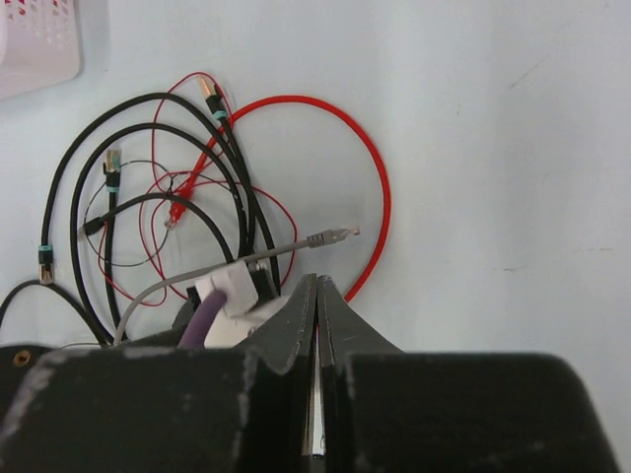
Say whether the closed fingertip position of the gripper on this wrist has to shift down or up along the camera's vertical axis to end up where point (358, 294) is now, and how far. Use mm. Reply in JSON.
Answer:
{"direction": "down", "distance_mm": 30}

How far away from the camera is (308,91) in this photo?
1.082 feet

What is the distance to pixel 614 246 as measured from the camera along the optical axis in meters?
0.266

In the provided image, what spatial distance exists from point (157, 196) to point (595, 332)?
389 mm

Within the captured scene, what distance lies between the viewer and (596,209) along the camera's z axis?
268 millimetres

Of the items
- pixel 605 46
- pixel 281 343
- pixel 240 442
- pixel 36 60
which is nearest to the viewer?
pixel 240 442

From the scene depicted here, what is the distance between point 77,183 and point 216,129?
177 mm

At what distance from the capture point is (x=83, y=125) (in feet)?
1.357

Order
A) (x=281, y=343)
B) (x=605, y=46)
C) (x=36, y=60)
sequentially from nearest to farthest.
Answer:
(x=281, y=343) < (x=605, y=46) < (x=36, y=60)

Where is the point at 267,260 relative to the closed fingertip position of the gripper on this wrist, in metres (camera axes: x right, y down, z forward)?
(-0.046, 0.003, 0.198)

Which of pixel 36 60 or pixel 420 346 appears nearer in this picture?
pixel 420 346

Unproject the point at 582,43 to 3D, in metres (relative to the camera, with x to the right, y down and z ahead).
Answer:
(0.182, -0.136, 0.265)

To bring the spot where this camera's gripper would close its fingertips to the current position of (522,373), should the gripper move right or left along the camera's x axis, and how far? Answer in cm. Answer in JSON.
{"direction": "right", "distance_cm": 1.8}

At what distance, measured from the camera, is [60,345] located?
447 millimetres

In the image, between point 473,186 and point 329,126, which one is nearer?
point 473,186

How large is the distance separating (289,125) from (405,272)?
0.528 feet

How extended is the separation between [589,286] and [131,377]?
31.9 cm

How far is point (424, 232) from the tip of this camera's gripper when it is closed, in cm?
18.0

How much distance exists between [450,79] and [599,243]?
0.161m

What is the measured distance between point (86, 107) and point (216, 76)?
0.538ft

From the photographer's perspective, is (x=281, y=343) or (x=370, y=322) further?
(x=370, y=322)

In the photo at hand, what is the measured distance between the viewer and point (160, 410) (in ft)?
0.101

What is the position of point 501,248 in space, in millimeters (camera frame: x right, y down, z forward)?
(137, 7, 290)

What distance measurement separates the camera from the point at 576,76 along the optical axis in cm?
26.7

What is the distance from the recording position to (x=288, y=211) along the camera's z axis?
0.343 meters

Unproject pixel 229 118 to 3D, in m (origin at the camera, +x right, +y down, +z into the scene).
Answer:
(-0.083, -0.111, 0.354)

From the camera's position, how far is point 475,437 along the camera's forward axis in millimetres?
29
